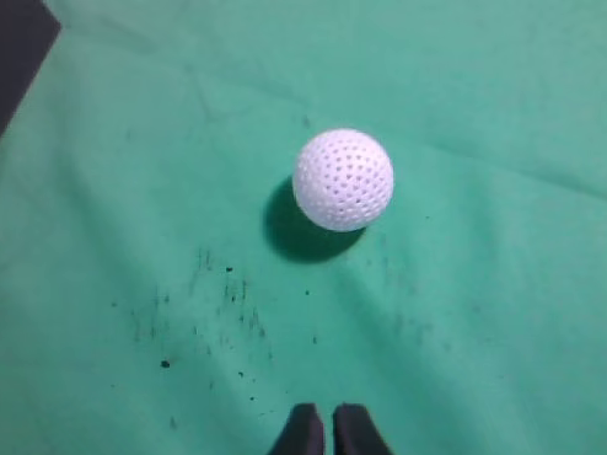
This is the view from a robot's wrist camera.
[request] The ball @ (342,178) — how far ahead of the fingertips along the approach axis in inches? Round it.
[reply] 5 inches
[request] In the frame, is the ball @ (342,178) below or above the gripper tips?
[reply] above
